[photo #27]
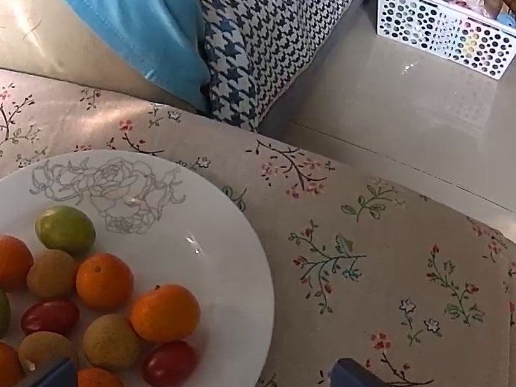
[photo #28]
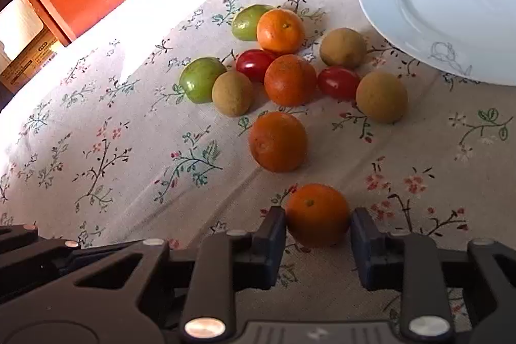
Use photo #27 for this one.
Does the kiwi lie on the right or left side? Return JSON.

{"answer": "left"}

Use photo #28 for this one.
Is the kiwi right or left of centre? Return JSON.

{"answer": "right"}

